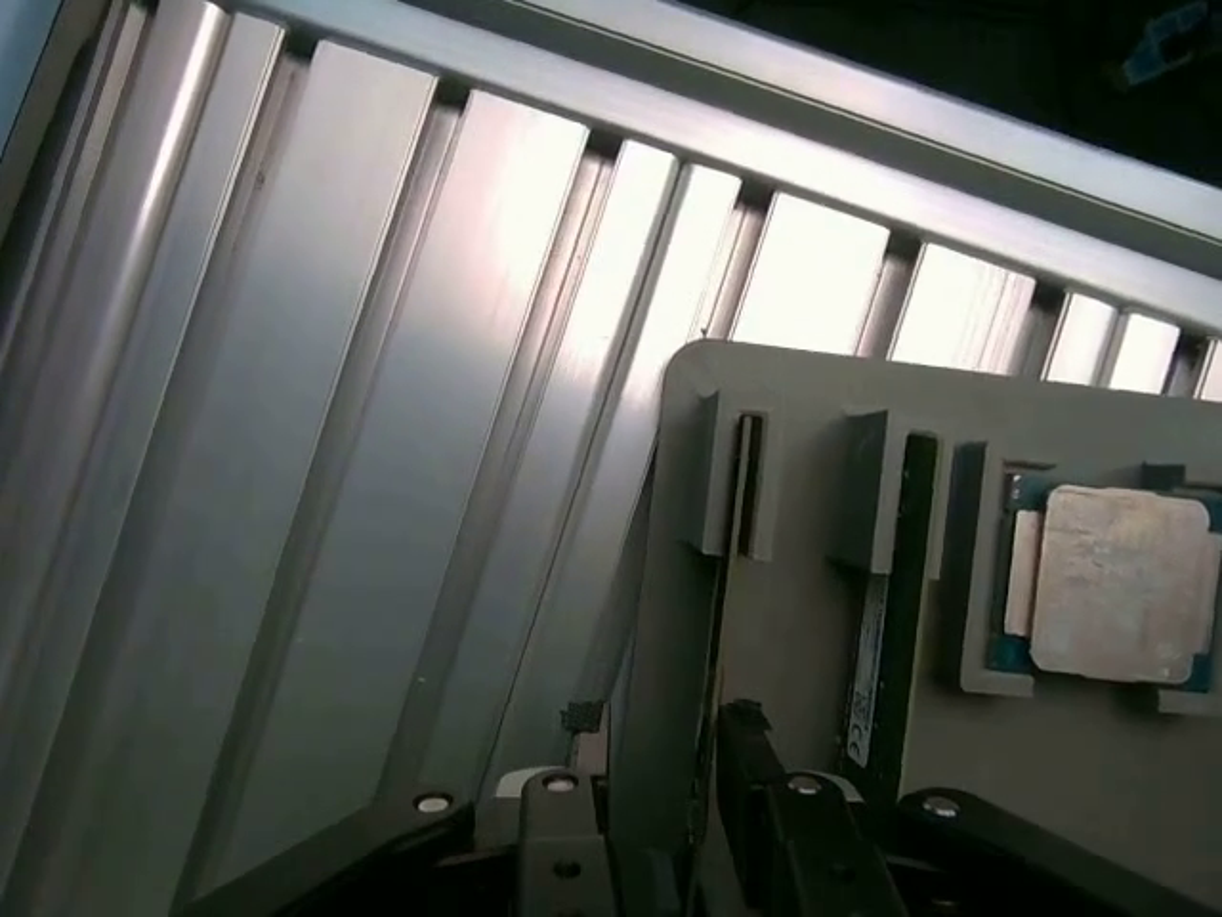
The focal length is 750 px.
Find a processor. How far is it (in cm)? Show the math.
Location: (1123, 581)
Edges: (1097, 678), (1120, 487)
Size in pixels = √((1120 − 1097)² + (678 − 487)²) = 192 px
True size ≈ 4.4 cm
Depth = focal length × true size ÷ size in pixels = 750 × 4.4 ÷ 192 = 17.2 cm
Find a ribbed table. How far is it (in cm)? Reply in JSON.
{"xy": [289, 478], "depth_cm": 18.4}
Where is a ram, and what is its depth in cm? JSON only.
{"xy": [867, 677], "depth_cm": 16.9}
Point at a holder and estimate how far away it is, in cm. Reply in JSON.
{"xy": [802, 402], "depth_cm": 18.2}
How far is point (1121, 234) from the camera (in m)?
0.193
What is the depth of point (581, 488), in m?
0.187
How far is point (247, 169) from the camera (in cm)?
18.6
